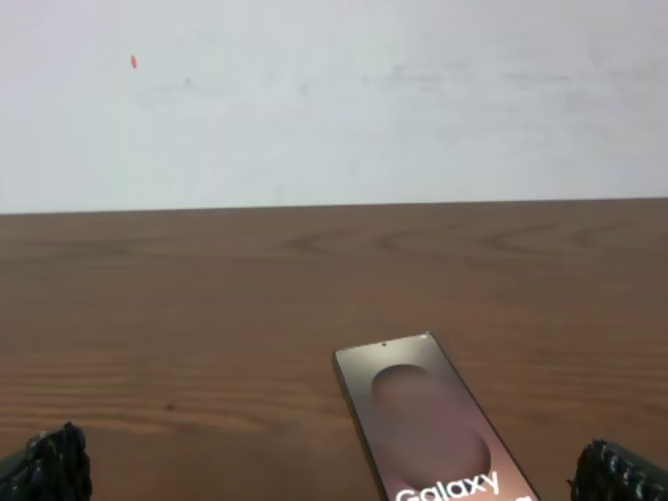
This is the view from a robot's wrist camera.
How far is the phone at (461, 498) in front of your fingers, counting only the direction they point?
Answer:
11.3 centimeters.
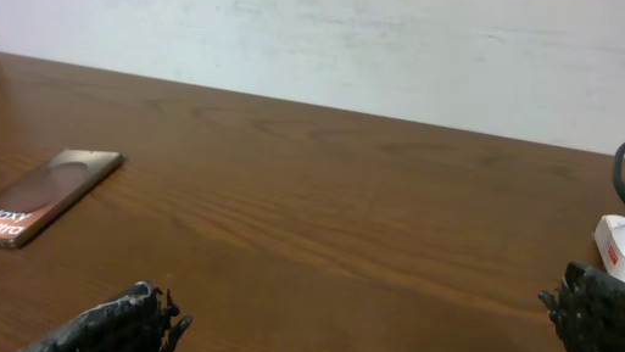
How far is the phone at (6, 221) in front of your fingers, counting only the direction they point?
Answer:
22.5 centimeters.
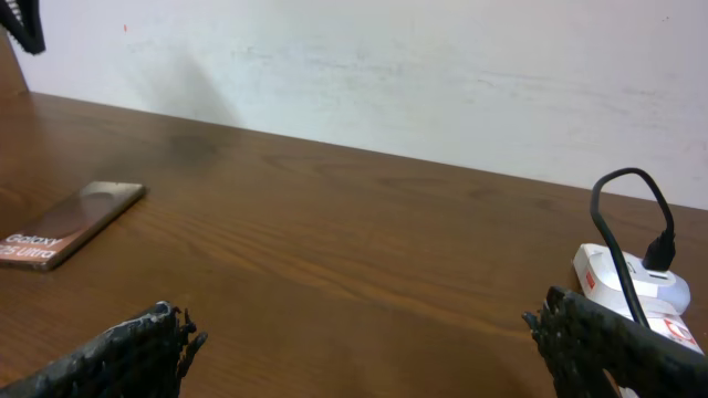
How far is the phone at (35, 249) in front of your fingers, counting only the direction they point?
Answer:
22.3 centimeters.
